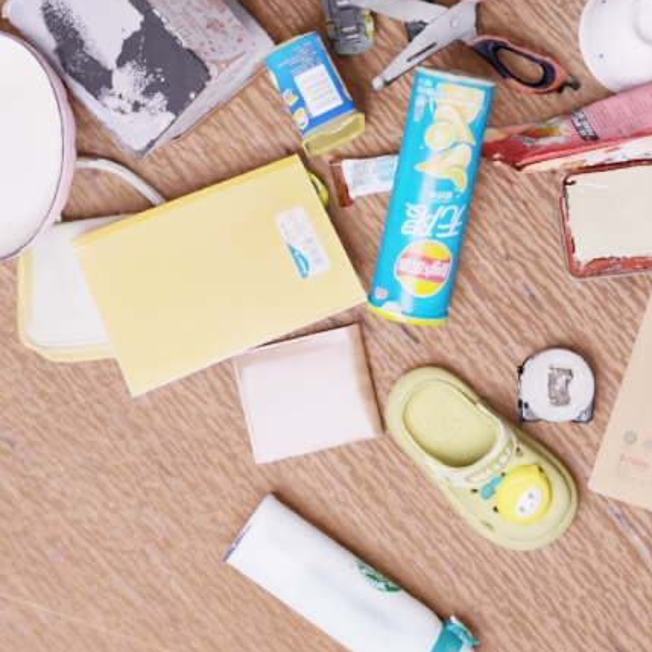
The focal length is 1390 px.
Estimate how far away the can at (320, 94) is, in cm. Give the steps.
Edges: (287, 40), (340, 146)
Physical size parallel to the image plane ≈ 10.0 cm
Size in the image = √((340 - 287)² + (146 - 40)²) = 119 px
Depth = focal length · physical size / size in the image = 1390 · 10.0 / 119 = 116.8 cm
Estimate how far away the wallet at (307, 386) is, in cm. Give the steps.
Edges: (242, 410), (371, 379)
Physical size parallel to the image plane ≈ 11.5 cm
Size in the image = √((371 - 242)² + (410 - 379)²) = 133 px
Depth = focal length · physical size / size in the image = 1390 · 11.5 / 133 = 120.2 cm
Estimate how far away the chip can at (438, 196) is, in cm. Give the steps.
Edges: (455, 73), (404, 323)
Physical size parallel to the image plane ≈ 21.4 cm
Size in the image = √((455 - 404)² + (323 - 73)²) = 255 px
Depth = focal length · physical size / size in the image = 1390 · 21.4 / 255 = 116.7 cm
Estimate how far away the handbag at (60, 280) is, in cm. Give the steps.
Edges: (113, 161), (48, 360)
Physical size parallel to the image plane ≈ 17.9 cm
Size in the image = √((113 - 48)² + (360 - 161)²) = 209 px
Depth = focal length · physical size / size in the image = 1390 · 17.9 / 209 = 119.0 cm
